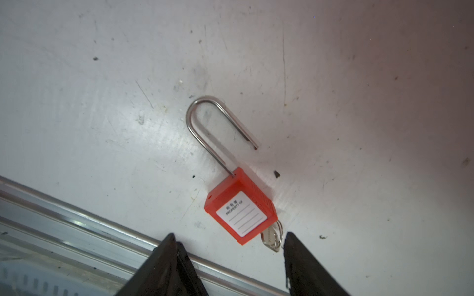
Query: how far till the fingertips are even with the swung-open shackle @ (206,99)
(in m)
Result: 0.06 m
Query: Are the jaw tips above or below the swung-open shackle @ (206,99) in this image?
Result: below
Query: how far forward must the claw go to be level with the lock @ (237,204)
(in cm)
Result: 3 cm
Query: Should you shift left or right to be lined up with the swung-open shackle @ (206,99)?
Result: left
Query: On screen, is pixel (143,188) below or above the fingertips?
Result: above
